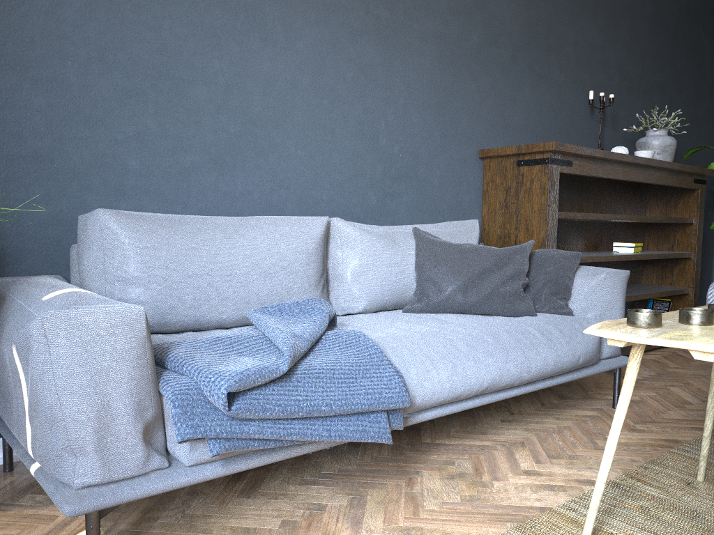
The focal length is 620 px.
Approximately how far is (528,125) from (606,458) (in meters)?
2.53

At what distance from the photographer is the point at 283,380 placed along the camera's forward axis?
4.80 ft

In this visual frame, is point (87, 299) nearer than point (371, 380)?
Yes

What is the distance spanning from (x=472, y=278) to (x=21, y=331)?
5.16ft

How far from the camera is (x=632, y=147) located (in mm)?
4344

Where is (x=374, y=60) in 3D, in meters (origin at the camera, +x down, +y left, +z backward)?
(-0.98, -0.08, -2.79)

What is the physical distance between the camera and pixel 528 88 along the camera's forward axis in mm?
3527

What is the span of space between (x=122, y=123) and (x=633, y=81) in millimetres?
3579

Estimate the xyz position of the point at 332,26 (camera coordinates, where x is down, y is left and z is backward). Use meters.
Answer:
(-1.07, 0.10, -2.63)

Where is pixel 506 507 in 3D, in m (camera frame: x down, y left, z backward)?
(0.63, -0.41, -1.68)

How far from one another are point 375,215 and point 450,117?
707 millimetres

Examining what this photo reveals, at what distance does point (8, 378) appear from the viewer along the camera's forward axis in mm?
1458

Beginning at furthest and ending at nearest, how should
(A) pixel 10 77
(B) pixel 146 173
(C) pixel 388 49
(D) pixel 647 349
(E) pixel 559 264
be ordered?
(D) pixel 647 349, (C) pixel 388 49, (E) pixel 559 264, (B) pixel 146 173, (A) pixel 10 77

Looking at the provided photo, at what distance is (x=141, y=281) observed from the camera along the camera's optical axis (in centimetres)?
181

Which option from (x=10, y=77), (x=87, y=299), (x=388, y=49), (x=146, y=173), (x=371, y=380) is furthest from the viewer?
(x=388, y=49)

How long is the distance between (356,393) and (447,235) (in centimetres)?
131

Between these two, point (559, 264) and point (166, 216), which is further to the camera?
point (559, 264)

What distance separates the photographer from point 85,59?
79.2 inches

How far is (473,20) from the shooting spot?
3.19 metres

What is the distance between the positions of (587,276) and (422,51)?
1.32m

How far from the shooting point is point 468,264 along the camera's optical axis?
2.38 meters

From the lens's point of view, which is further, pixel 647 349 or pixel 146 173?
pixel 647 349

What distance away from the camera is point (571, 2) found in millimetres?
3739
